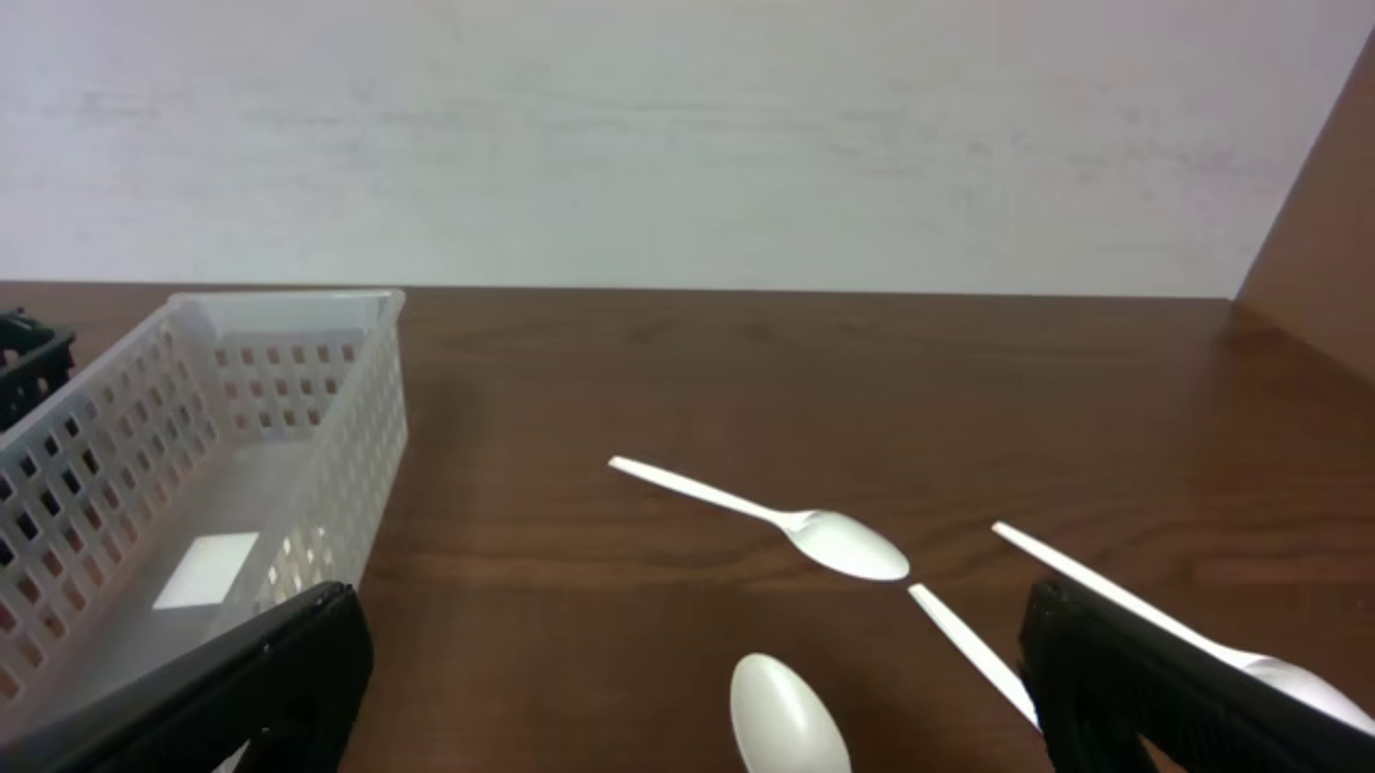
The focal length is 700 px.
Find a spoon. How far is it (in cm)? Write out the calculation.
Position in the image: (789, 741)
Edges: (731, 712), (828, 712)
Size in the image = 828 - 731 = 97 px
True size ~ 3.6 cm
Depth = focal length * true size / size in the image = 700 * 3.6 / 97 = 26.0 cm
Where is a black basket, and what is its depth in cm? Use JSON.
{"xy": [35, 346], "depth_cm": 34.1}
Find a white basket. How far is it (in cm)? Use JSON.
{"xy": [222, 430], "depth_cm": 39.4}
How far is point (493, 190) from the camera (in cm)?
57.4
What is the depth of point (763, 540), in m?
0.352
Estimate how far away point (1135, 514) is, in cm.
37.7
